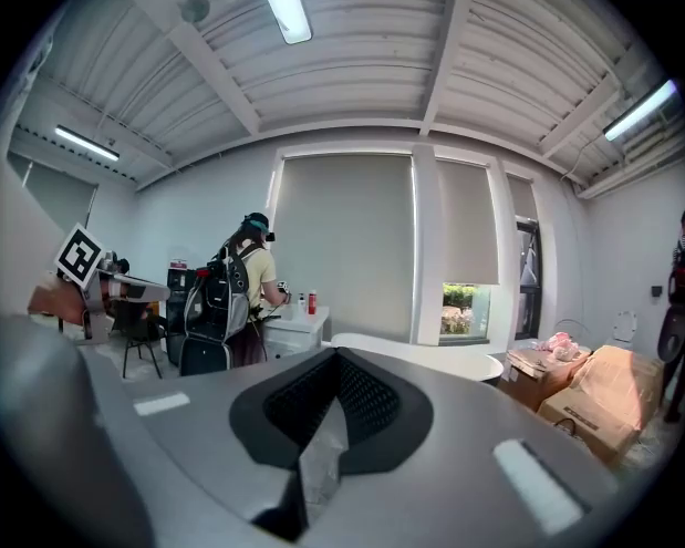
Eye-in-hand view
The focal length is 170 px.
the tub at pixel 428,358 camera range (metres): 1.262
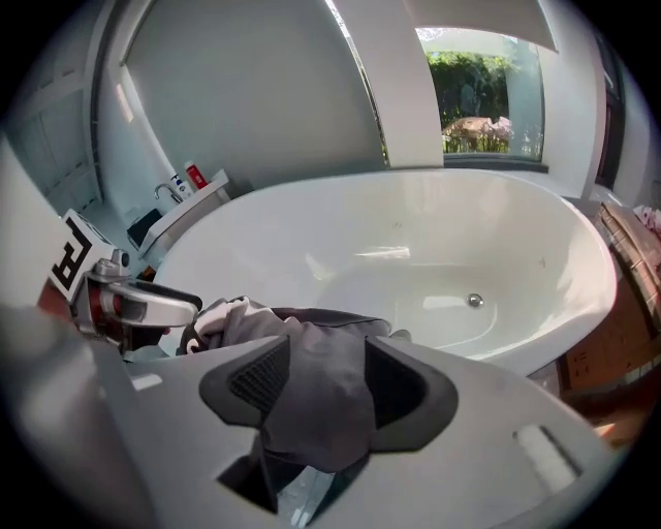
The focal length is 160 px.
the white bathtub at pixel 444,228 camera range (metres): 0.525
